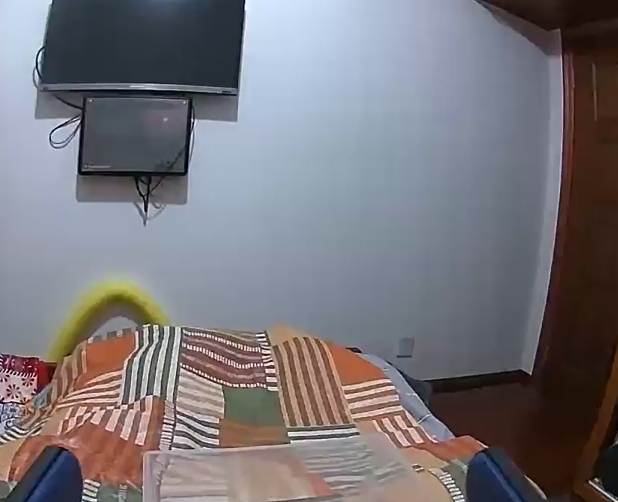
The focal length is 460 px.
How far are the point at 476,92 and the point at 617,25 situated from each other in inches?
35.58

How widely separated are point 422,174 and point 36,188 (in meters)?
1.584

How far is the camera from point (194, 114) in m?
1.645

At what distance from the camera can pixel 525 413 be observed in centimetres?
206.4

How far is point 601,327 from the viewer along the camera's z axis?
189.2 cm

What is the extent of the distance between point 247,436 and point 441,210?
1.621m

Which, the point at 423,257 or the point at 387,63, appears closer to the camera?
the point at 387,63

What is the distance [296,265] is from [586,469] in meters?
1.358

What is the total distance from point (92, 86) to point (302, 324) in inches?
49.37

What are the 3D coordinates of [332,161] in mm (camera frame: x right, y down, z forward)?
(96, -365, 1858)

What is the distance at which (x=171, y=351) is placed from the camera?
820 mm

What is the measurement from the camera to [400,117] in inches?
76.30

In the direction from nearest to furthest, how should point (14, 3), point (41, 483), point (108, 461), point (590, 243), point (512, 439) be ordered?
1. point (41, 483)
2. point (108, 461)
3. point (14, 3)
4. point (512, 439)
5. point (590, 243)

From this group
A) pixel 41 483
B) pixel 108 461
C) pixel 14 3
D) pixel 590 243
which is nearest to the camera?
pixel 41 483

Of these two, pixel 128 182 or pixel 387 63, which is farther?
pixel 387 63

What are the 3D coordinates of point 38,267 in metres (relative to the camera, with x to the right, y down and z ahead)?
(-0.995, 0.033, 1.501)

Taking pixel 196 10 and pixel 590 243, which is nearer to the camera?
pixel 196 10

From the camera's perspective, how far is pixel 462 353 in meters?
2.262

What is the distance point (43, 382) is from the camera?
0.960 metres

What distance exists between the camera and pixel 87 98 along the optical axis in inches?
56.39

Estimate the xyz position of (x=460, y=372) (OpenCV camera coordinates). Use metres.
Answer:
(0.805, 0.619, 2.284)

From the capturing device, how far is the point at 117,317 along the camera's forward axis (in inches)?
63.45

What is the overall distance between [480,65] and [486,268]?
1.015m
